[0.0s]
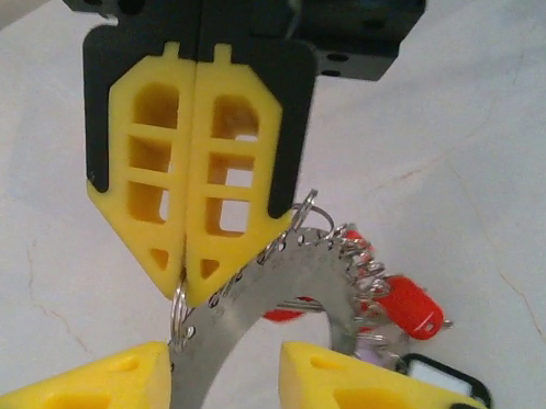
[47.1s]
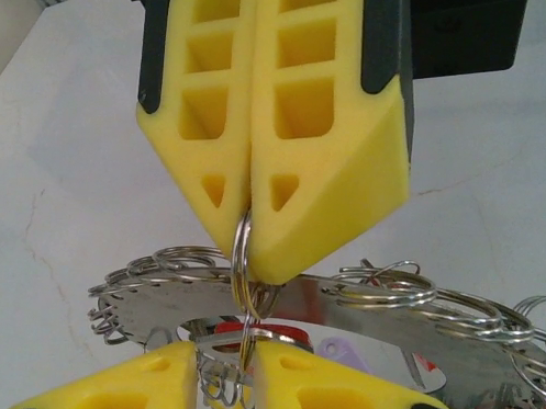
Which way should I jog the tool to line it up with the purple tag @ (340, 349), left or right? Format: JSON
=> {"answer": "right"}
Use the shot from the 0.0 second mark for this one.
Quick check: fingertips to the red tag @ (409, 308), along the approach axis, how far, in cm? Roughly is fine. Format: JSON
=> {"answer_cm": 10}
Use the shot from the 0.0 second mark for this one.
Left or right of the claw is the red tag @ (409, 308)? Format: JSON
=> {"answer": "right"}
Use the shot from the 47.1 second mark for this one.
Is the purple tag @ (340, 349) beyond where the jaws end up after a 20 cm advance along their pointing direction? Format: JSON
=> {"answer": false}
